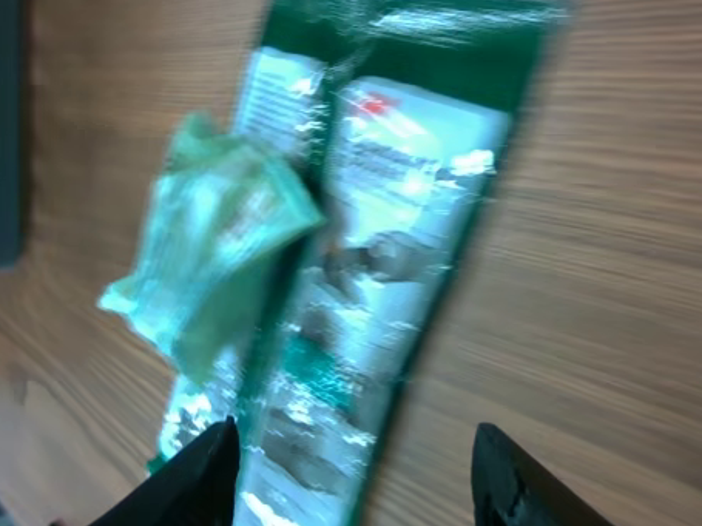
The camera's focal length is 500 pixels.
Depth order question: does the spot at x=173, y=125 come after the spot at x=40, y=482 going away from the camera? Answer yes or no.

No.

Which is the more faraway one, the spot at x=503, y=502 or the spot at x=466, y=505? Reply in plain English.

The spot at x=466, y=505 is the more distant one.

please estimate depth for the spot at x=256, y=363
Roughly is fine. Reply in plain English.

I'd say 25 centimeters.

